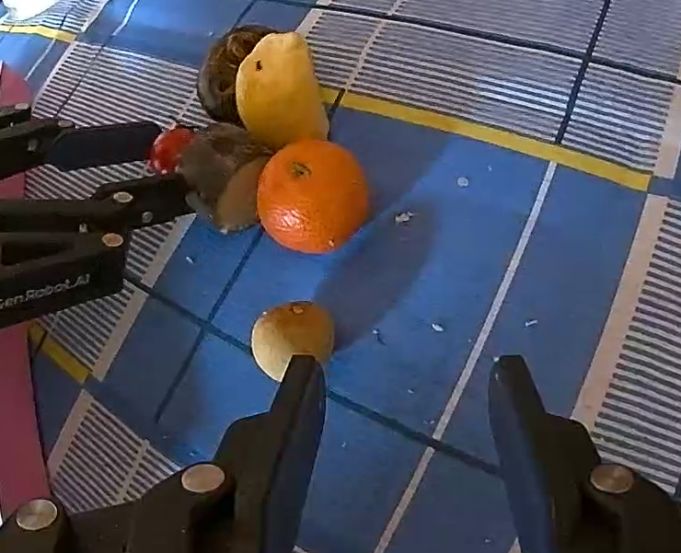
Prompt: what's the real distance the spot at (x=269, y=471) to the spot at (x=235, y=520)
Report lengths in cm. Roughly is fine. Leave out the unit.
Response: 1

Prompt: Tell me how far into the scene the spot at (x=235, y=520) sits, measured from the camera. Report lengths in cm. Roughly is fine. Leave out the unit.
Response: 7

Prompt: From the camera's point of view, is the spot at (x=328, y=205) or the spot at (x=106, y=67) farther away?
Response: spot at (x=106, y=67)

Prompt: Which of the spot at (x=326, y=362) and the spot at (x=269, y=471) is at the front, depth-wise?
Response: spot at (x=269, y=471)

